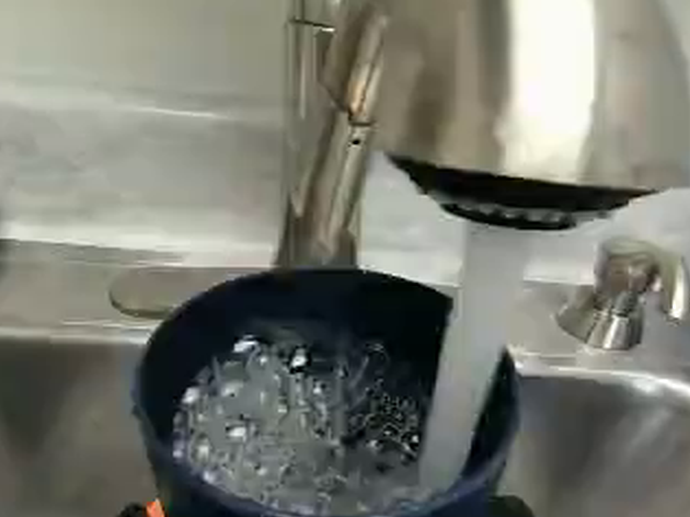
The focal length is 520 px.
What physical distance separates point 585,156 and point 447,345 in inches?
1.66

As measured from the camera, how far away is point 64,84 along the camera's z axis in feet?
1.264

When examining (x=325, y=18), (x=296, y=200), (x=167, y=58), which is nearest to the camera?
(x=325, y=18)

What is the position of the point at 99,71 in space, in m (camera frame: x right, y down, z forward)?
(-0.168, -0.124, 0.387)

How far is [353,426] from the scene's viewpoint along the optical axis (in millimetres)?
124

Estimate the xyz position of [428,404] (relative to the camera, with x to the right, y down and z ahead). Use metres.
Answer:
(0.020, 0.035, 0.124)

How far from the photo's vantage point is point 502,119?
88 mm

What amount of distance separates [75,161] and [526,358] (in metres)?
0.334

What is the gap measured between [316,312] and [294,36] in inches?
7.31

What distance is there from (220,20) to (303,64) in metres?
0.135

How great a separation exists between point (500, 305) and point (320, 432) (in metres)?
0.052

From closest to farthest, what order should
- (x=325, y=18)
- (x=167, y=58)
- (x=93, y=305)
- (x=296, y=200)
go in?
1. (x=325, y=18)
2. (x=296, y=200)
3. (x=93, y=305)
4. (x=167, y=58)

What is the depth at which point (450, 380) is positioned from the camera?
0.355 ft

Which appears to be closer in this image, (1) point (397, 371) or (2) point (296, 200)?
(1) point (397, 371)

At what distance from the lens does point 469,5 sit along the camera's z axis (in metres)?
0.097

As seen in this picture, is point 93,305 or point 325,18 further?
point 93,305

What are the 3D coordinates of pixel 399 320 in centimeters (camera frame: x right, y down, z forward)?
(1.3, 1.5, 12.4)

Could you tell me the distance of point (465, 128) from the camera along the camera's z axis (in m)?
0.089

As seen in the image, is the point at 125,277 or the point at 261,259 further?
the point at 261,259

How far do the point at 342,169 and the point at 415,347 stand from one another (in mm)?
149

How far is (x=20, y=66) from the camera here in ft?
1.253

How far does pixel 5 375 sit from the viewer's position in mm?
301

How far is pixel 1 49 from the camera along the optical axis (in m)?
0.377
